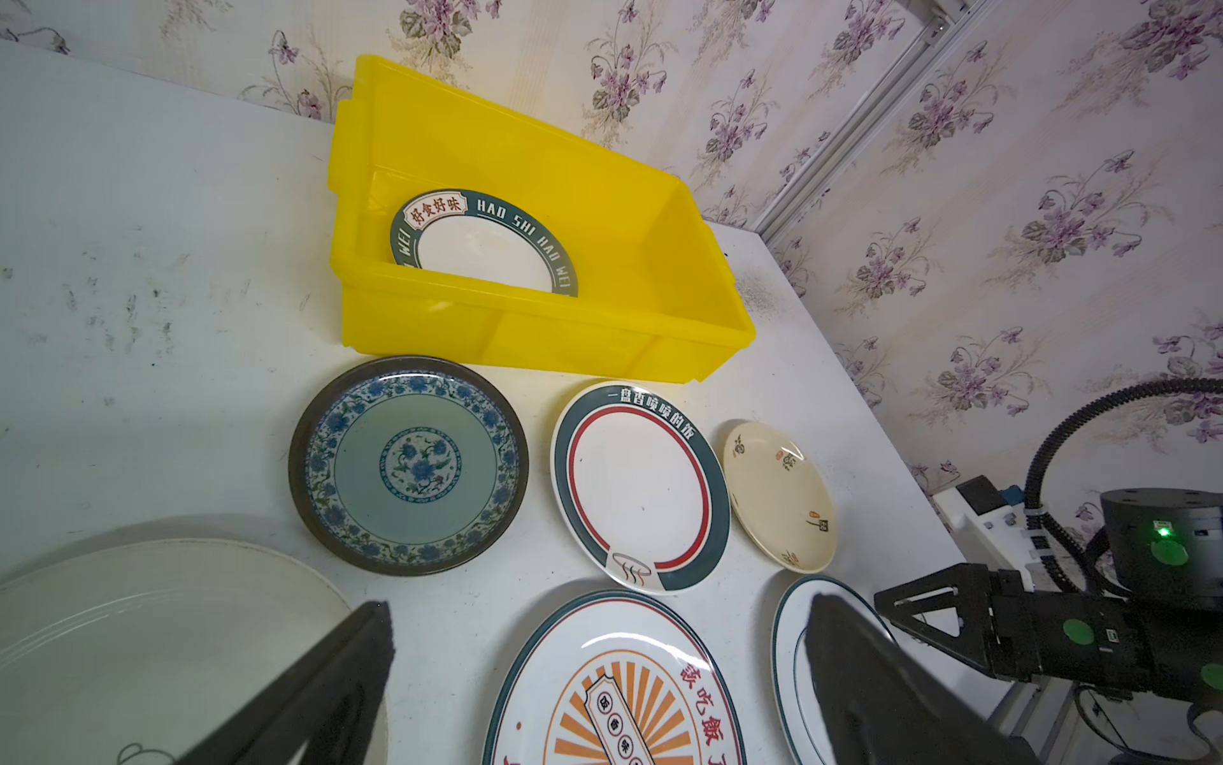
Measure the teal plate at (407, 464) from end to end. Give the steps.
True span ≈ 14.3 cm
Edges: (403, 357), (414, 574)
Span in pixels = √((414 - 403)² + (574 - 357)²) = 217 px
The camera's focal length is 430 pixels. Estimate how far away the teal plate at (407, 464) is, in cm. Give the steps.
Distance = focal length · true span / span in pixels = 430 · 14.3 / 217 = 28.3 cm
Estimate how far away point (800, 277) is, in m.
0.851
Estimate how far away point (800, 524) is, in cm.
45.7
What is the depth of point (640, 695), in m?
0.290
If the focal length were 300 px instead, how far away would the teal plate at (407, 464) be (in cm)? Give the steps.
Distance = focal length · true span / span in pixels = 300 · 14.3 / 217 = 19.8 cm
